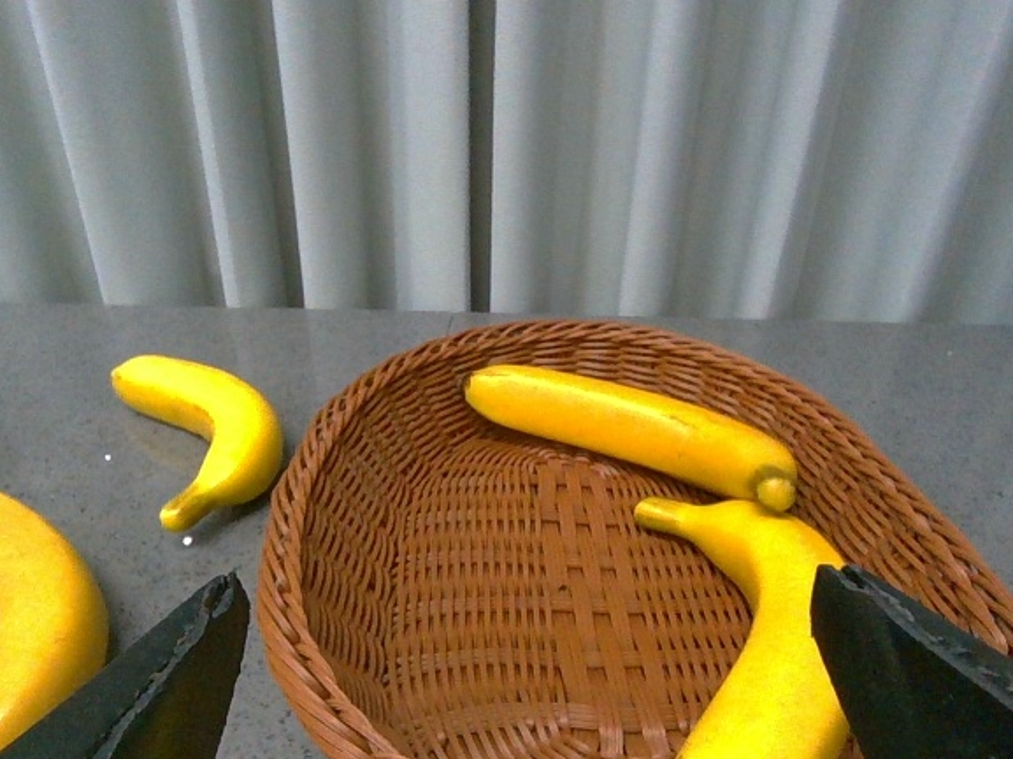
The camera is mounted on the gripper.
Q: The long banana near (668, 434) — how long is it? [mm]
A: 173
Q: The long banana near (668, 434): how wide? [mm]
A: 36
Q: Please determine how far apart the long banana near (668, 434) and the apple basket near (499, 657) are. [mm]
A: 147
